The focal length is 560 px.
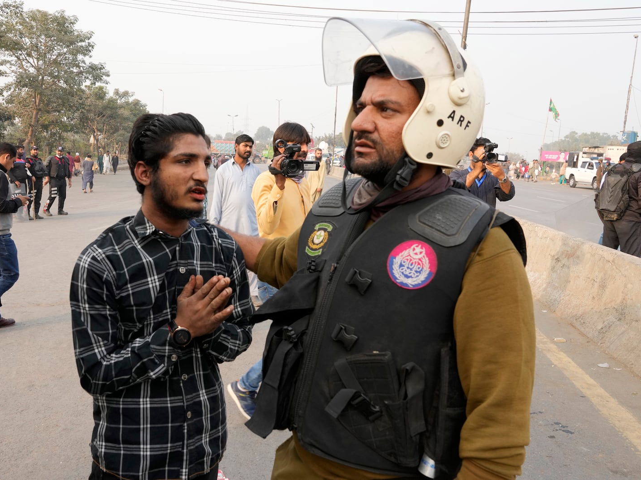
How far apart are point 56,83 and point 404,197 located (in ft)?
120

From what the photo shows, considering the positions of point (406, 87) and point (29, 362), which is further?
point (29, 362)

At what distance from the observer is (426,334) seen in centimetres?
154

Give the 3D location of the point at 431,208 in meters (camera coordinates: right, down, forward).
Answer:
(0.33, -0.09, 1.67)

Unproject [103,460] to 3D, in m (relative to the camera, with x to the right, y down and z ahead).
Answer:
(-0.72, 0.73, 1.85)

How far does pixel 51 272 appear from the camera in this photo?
7.85 metres

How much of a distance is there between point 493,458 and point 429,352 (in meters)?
0.30

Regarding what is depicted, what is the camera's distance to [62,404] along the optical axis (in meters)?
4.00

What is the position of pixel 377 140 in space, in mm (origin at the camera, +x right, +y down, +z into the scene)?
(177, -312, 1749)

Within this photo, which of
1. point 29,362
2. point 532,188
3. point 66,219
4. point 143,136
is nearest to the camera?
point 143,136

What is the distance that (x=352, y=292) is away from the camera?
5.33ft

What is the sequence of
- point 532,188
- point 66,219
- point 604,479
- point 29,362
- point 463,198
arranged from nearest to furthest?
point 463,198 → point 604,479 → point 29,362 → point 66,219 → point 532,188

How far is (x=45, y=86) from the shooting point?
3271cm

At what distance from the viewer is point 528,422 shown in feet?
4.86

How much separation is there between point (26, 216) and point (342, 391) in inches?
547

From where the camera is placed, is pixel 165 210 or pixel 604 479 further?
pixel 604 479

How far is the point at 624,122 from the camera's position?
46316mm

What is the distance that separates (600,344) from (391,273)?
4.88 m

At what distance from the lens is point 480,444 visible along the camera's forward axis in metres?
1.42

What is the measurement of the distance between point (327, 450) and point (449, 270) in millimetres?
620

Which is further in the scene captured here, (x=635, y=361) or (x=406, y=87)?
(x=635, y=361)

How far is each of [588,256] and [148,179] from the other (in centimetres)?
561

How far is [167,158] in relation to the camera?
200 centimetres
